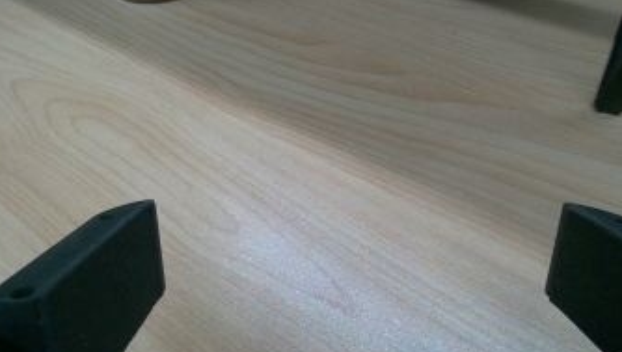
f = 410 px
<question>What's farther from the viewpoint: the point at (x=546, y=265) or the point at (x=568, y=222)? Return JSON.</question>
<answer>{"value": "point at (x=546, y=265)"}</answer>
<question>Give the depth of the point at (x=338, y=97) relative to the camera. Report lengths in cm. Return JSON.</question>
<answer>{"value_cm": 27.4}</answer>
<question>How much more distant than the point at (x=364, y=192) is the point at (x=283, y=36) (cm)? Return JSON.</question>
<answer>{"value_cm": 11.5}</answer>
<question>depth check: the point at (x=500, y=23) vs the point at (x=412, y=293), which is farther
Return JSON.</question>
<answer>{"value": "point at (x=500, y=23)"}</answer>
